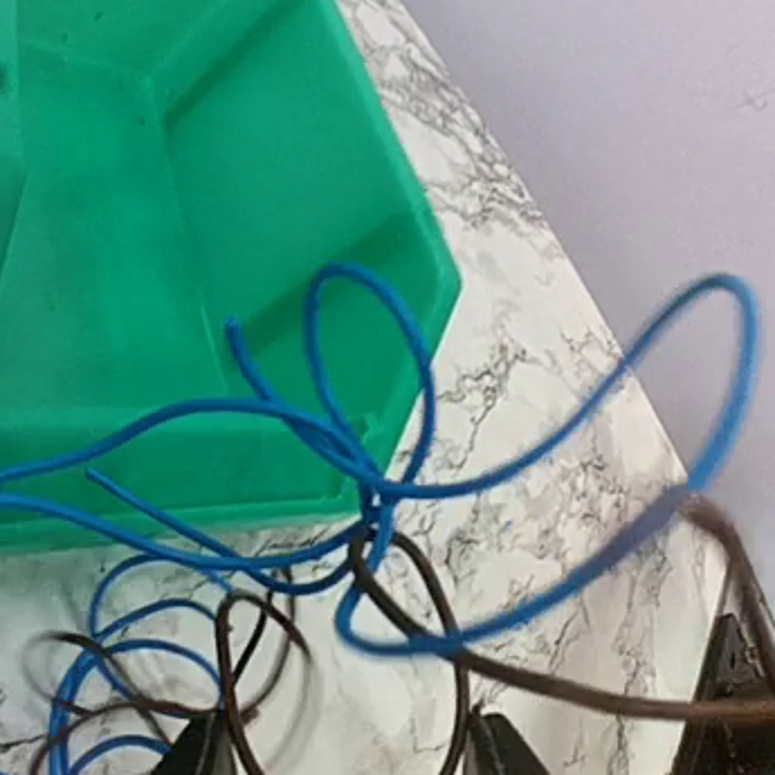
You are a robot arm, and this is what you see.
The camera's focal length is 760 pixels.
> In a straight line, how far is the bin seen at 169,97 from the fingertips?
About 8.4 in straight-line.
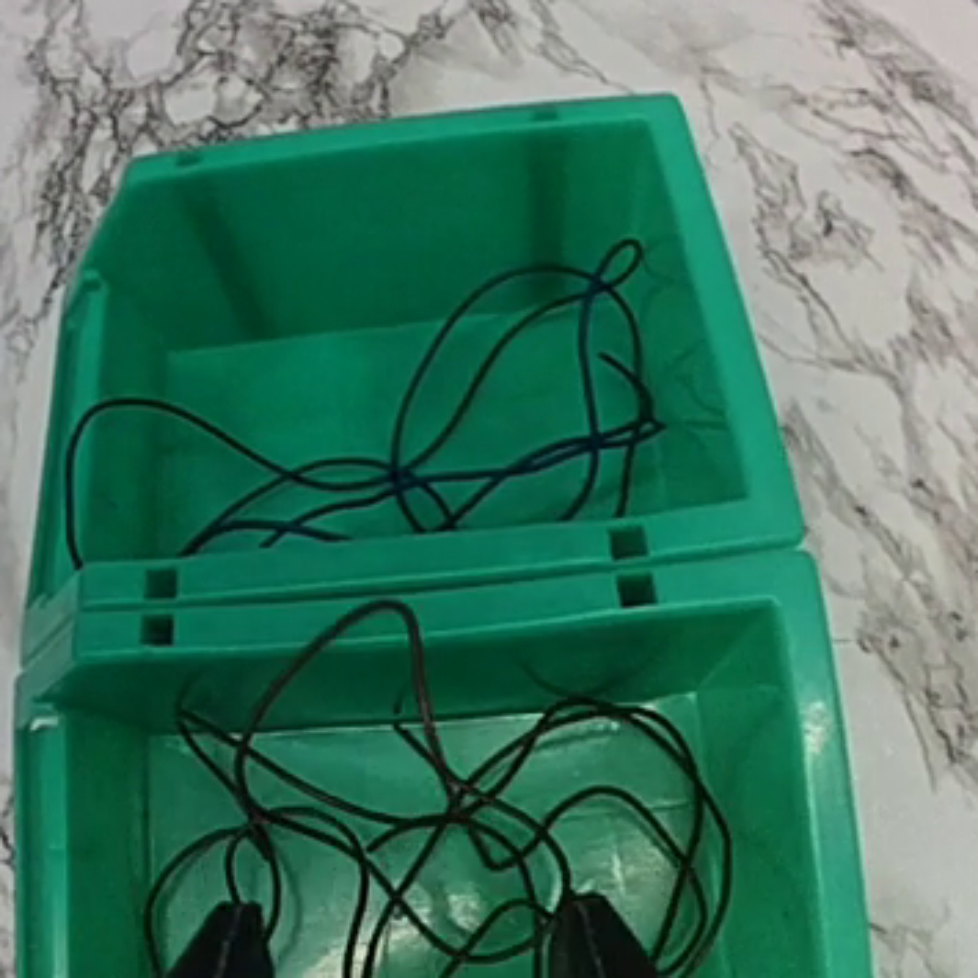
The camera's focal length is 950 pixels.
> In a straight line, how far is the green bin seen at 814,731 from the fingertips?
About 3.6 in straight-line.
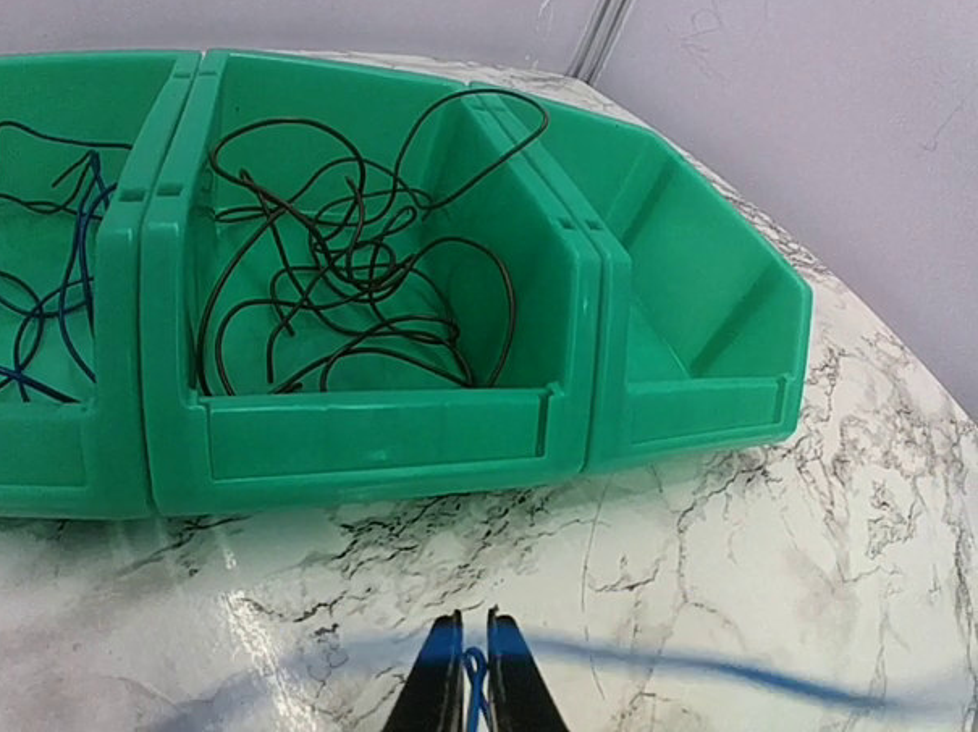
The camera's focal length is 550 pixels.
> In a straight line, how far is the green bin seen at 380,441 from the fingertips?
About 2.2 in straight-line.
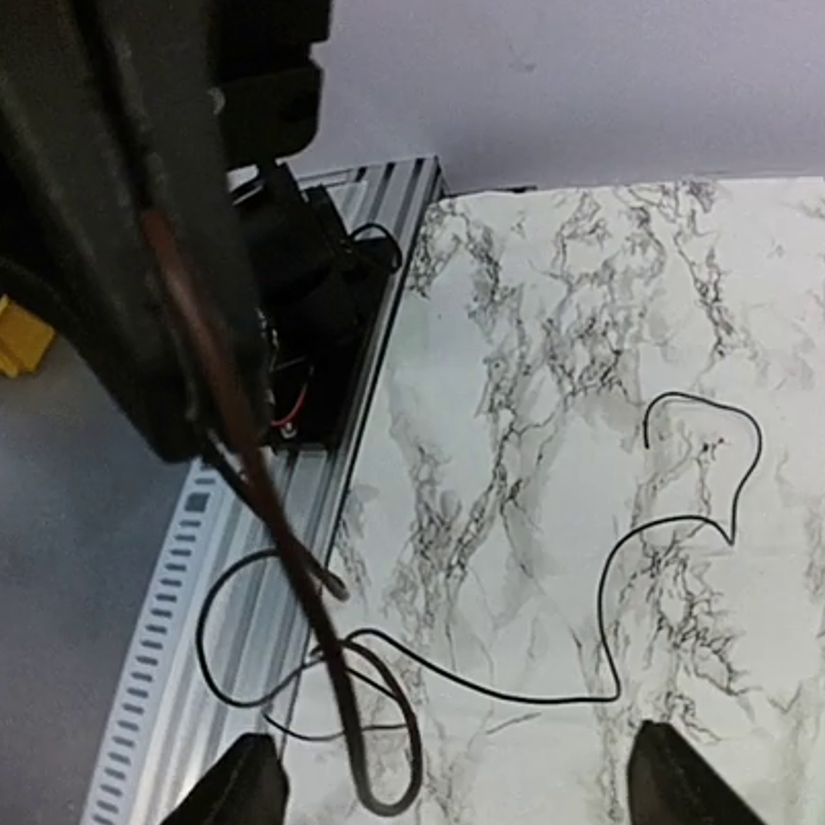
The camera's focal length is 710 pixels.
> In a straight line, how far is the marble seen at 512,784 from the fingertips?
About 9.8 in straight-line.
